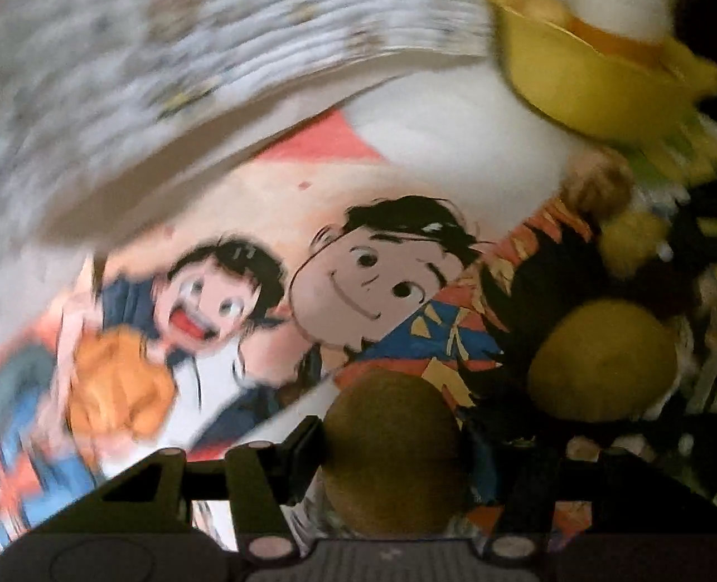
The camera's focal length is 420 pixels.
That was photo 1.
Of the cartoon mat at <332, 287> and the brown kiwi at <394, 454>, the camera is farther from the cartoon mat.
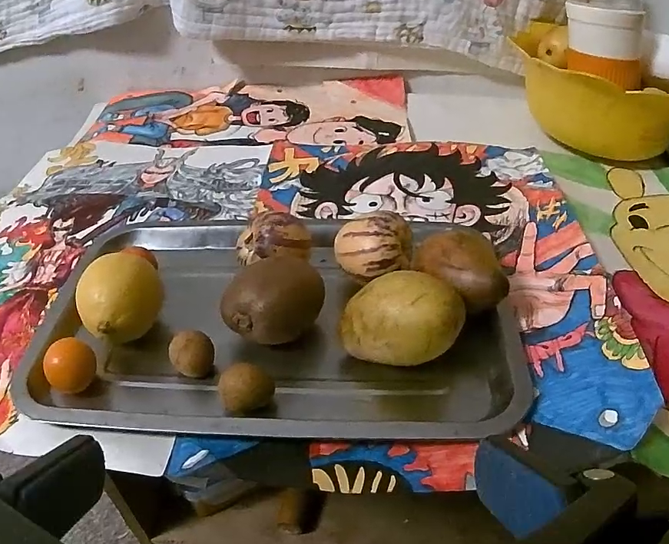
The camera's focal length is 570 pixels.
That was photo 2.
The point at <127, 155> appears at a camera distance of 22 in.
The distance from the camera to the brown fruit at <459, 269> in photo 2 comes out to 13 in.
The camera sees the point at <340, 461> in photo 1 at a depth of 5 in.
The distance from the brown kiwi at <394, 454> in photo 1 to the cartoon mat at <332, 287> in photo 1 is 4 in.
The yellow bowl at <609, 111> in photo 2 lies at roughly 19 in from the camera.
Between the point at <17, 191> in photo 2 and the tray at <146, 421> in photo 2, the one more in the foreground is the tray at <146, 421> in photo 2.
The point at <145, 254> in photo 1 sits 9 in from the camera.
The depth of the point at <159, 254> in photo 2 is 17 in.
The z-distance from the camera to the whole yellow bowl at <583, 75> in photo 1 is 9 in.
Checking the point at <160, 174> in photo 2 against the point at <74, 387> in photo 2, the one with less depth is the point at <74, 387> in photo 2.
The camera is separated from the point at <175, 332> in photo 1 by 8 in.
